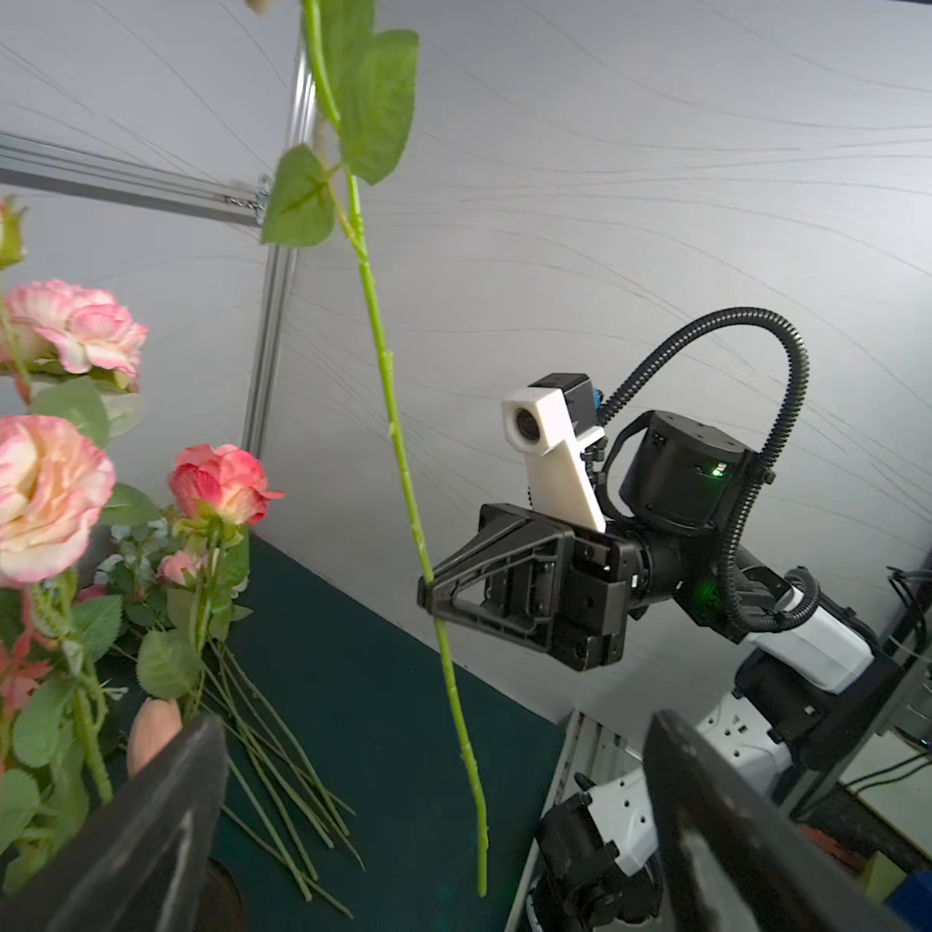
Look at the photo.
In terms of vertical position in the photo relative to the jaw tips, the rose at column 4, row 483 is further up.
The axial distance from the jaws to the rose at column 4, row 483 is 117 millimetres.
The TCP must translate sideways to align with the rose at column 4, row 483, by 164 millimetres left.
